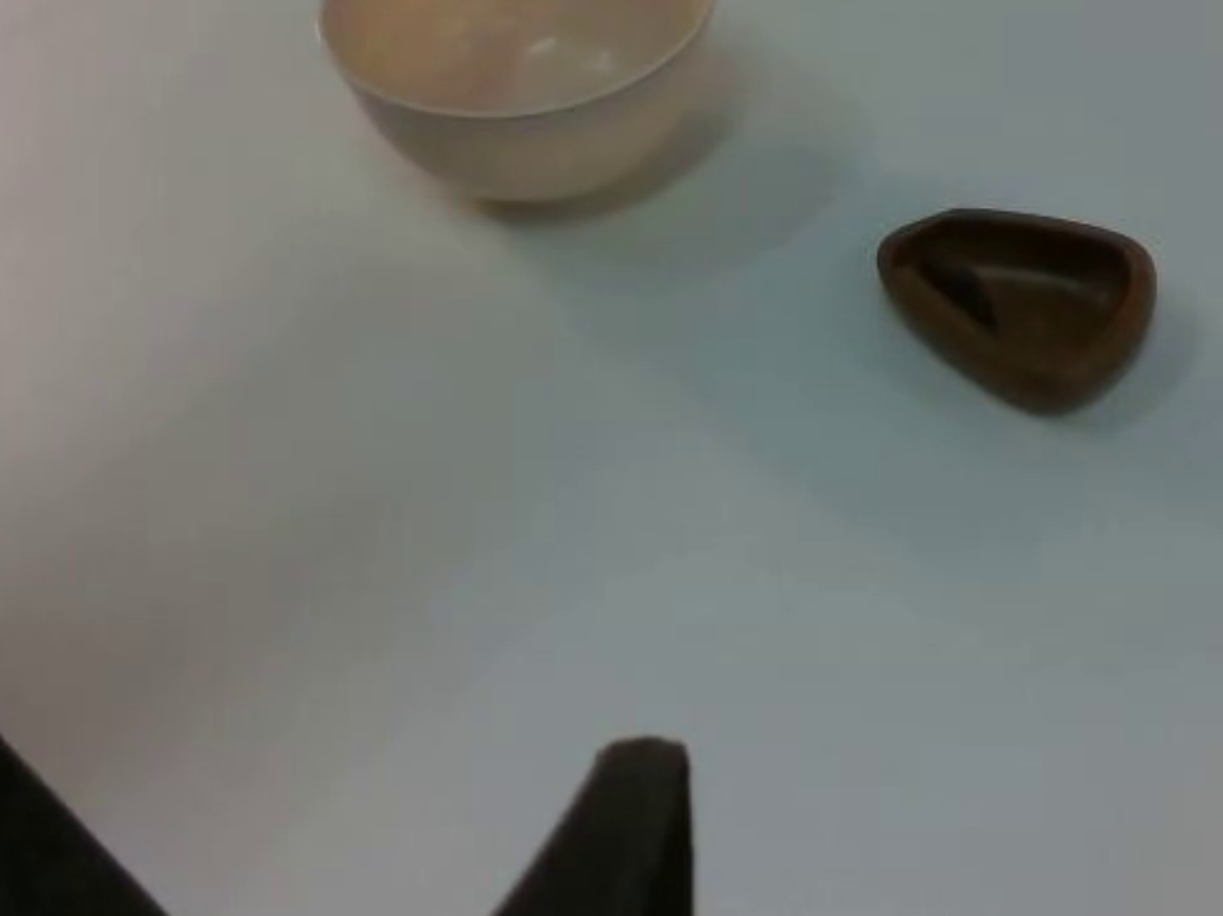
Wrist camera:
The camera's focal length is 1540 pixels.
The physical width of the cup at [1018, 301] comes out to 91 mm.
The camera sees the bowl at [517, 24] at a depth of 633 mm.
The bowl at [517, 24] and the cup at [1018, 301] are 245 mm apart.
